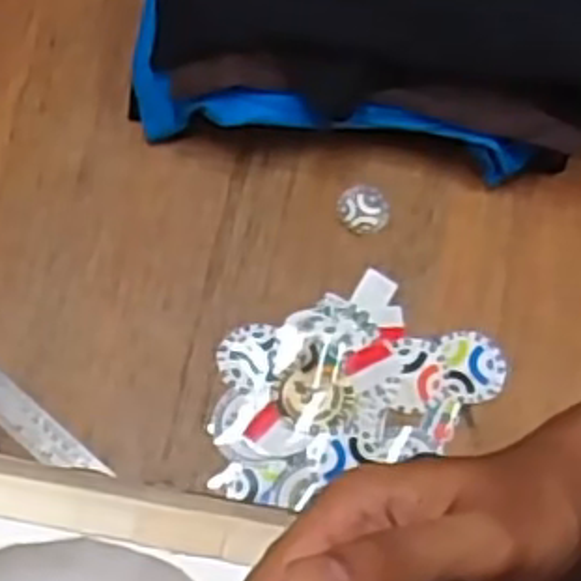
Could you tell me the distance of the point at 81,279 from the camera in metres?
0.774

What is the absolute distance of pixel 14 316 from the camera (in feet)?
2.492

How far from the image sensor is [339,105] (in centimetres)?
77.5

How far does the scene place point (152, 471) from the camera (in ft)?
2.408

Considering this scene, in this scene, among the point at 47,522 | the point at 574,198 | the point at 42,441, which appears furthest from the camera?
the point at 574,198

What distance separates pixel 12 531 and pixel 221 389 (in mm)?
235

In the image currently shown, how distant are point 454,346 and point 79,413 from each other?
0.272 metres

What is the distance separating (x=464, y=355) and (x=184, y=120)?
265mm

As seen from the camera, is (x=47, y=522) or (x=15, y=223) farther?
(x=15, y=223)

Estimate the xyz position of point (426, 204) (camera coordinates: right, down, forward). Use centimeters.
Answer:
(10.2, -6.4, 81.7)

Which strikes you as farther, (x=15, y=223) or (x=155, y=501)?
(x=15, y=223)

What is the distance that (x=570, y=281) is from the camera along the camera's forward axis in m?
0.796

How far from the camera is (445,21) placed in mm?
767

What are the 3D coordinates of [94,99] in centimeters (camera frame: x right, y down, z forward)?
(-15.2, -14.6, 83.8)

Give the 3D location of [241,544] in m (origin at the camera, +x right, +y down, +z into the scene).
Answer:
(-0.026, 0.135, 0.557)

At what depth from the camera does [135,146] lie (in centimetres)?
82.1

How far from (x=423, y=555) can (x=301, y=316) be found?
47.5cm

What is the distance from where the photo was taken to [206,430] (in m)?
0.746

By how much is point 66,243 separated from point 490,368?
1.056 feet

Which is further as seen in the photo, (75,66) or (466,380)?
(75,66)

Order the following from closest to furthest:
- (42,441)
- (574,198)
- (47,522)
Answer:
(47,522), (42,441), (574,198)

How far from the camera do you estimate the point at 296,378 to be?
2.475ft

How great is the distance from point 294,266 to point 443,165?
0.462 ft
